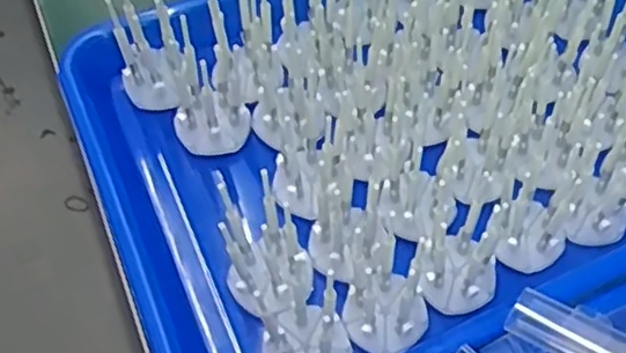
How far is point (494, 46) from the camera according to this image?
1.415ft

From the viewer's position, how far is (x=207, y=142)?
0.404m

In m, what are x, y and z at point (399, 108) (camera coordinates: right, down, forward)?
(0.047, -0.037, 0.400)

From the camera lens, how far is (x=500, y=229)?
361 millimetres

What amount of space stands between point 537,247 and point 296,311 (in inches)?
4.76

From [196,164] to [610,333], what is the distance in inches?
8.83

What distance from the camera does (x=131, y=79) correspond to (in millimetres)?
418

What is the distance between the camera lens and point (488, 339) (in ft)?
1.049

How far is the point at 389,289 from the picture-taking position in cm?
35.0

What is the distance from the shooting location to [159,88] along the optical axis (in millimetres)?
412

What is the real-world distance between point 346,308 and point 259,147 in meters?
0.108

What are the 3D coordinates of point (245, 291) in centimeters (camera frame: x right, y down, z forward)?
(-2.9, 5.2, 34.7)

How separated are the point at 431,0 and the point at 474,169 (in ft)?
0.358

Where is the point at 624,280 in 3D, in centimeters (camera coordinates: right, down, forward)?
(14.5, 4.9, 33.7)

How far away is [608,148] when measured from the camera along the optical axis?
1.268 ft

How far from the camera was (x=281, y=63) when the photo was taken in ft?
1.408

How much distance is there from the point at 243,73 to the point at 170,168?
0.065 metres
